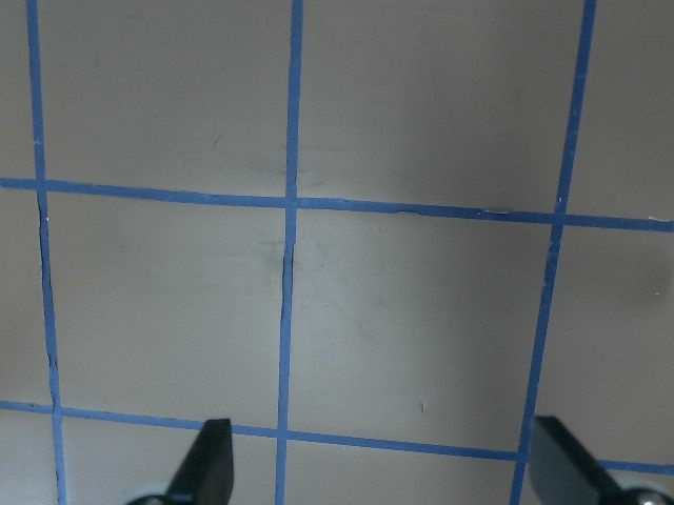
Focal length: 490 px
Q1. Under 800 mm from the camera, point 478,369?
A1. yes

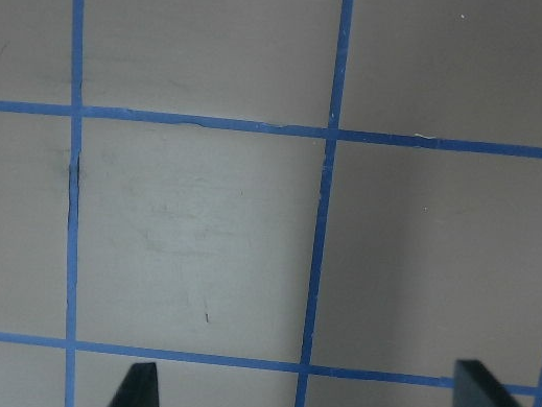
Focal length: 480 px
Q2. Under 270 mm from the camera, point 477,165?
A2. no

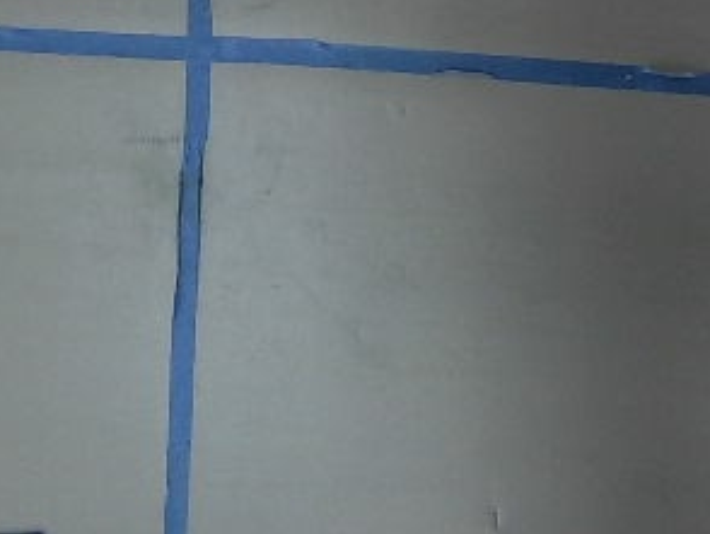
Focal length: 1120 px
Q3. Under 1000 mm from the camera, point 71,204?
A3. yes

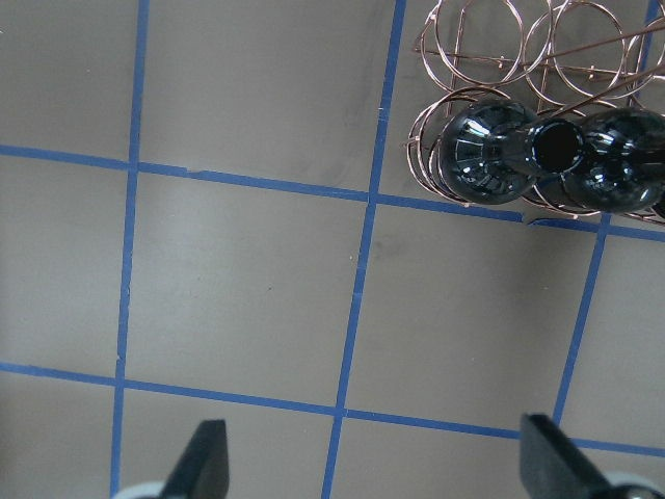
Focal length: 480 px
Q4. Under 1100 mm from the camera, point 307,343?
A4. yes

